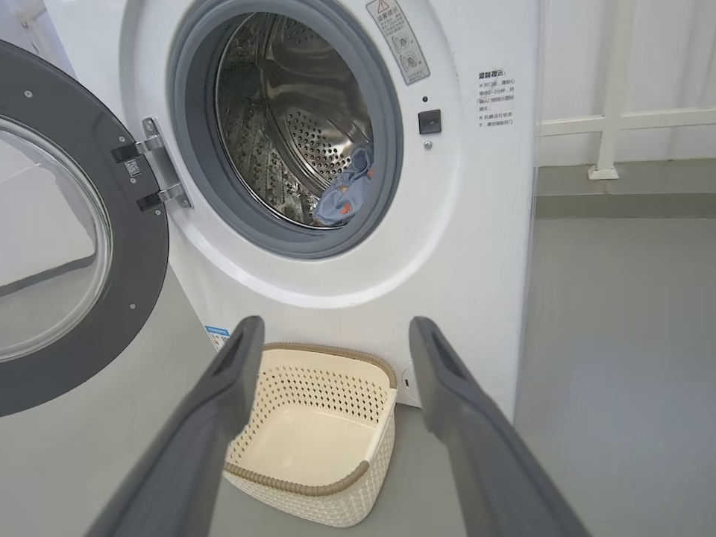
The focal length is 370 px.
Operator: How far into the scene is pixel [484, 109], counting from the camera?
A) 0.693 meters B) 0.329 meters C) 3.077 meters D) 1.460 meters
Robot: B)
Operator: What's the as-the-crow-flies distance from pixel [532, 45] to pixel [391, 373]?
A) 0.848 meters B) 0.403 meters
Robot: B)
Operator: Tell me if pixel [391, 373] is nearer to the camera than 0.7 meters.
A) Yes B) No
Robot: A)
